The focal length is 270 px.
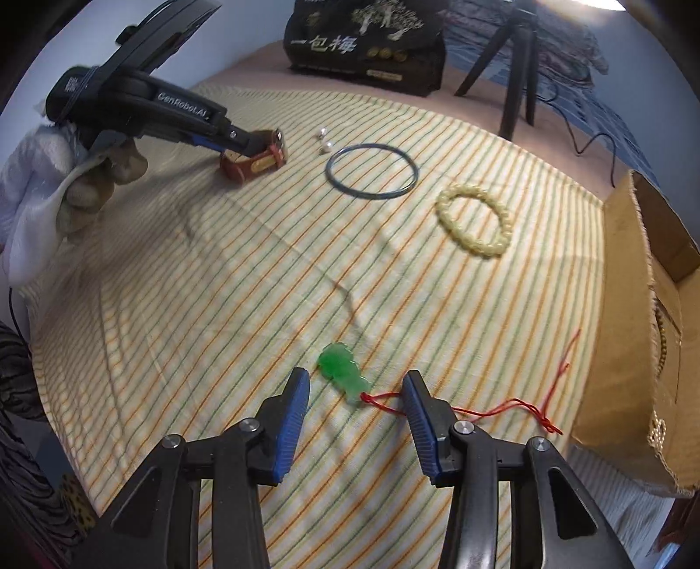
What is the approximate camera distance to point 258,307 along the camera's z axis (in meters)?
0.143

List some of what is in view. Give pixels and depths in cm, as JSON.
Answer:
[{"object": "green pendant", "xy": [344, 372], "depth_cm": 12.7}]

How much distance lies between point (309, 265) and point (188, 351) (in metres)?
0.088

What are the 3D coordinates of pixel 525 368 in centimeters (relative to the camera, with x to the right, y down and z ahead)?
(9.6, 3.6, 12.4)

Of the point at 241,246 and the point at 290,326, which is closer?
the point at 290,326

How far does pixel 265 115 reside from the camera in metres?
0.233

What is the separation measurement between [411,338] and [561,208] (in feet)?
0.614

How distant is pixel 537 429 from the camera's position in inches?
4.34

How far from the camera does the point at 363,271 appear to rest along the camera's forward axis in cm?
15.0

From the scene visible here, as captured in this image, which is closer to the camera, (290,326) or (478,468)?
(478,468)

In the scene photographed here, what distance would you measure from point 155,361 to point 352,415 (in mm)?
124

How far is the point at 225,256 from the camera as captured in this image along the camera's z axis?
157mm

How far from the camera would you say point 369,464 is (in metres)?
0.110

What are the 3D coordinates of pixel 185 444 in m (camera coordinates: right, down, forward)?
(-0.052, 0.044, 0.064)

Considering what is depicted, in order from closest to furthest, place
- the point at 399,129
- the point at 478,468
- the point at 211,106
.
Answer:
1. the point at 478,468
2. the point at 211,106
3. the point at 399,129

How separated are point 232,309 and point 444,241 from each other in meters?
0.132

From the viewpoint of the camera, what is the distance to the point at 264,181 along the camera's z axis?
184 mm

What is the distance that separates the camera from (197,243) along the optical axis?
16.4cm
